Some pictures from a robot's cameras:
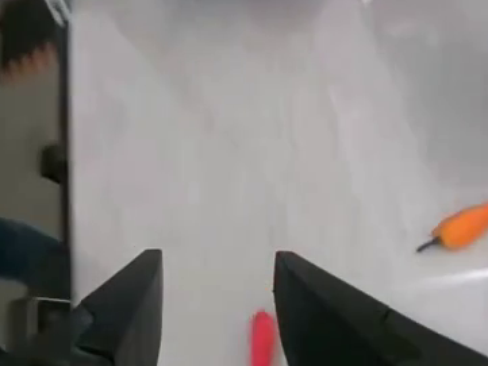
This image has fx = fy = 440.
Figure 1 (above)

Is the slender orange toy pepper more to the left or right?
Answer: right
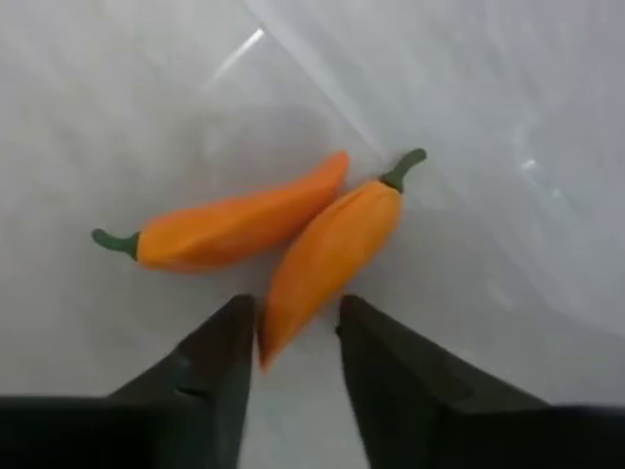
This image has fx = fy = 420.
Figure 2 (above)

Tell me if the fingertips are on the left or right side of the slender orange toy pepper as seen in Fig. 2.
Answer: right
